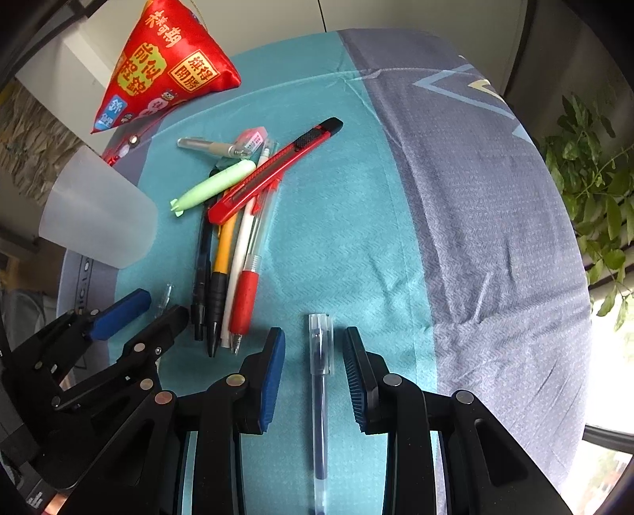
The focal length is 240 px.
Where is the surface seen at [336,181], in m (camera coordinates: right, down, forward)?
(0.014, -0.059, 0.154)

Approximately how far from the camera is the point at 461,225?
129 mm

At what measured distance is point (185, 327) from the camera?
143 mm

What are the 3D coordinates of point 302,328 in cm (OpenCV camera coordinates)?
(-0.7, 3.2, 13.2)

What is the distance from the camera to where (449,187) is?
0.450ft

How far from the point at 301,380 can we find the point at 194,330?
7.2 cm

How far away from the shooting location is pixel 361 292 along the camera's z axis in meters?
0.131

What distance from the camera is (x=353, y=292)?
0.433ft

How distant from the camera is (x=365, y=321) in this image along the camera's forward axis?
12.5 centimetres

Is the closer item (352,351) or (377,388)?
(377,388)

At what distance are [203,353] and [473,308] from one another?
6.49 inches

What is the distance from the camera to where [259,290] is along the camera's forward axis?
0.470 ft

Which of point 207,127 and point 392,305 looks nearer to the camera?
point 392,305

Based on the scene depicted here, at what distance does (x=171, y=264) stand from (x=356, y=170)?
15.2 cm

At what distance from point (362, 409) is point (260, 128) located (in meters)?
0.200

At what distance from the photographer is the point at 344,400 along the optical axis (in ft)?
0.381

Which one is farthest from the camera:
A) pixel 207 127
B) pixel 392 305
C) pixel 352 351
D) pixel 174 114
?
pixel 174 114
